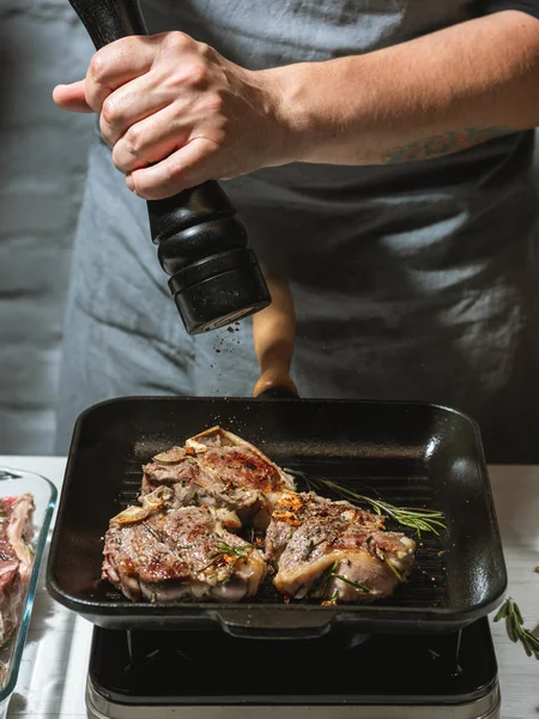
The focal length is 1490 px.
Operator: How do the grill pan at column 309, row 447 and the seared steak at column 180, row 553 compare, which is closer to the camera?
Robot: seared steak
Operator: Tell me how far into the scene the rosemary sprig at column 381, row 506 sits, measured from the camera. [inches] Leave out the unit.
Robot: 36.9
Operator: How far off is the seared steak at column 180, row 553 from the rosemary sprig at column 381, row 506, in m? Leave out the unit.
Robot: 0.145
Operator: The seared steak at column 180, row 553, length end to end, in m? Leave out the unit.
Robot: 0.093
